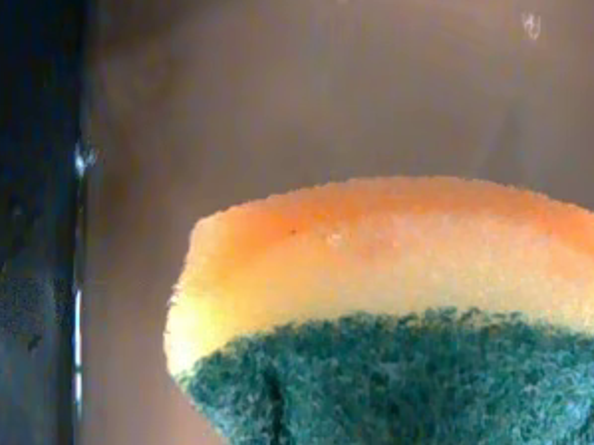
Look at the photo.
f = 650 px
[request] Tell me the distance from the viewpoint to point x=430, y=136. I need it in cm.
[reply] approx. 14.5 cm
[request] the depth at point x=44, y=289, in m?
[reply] approx. 0.156 m
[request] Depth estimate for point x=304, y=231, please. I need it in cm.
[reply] approx. 7.0 cm
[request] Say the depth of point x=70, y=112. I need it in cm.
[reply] approx. 15.2 cm
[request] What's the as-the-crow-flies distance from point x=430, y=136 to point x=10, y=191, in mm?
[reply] approx. 86 mm
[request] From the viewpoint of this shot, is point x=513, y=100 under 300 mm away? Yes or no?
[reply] yes
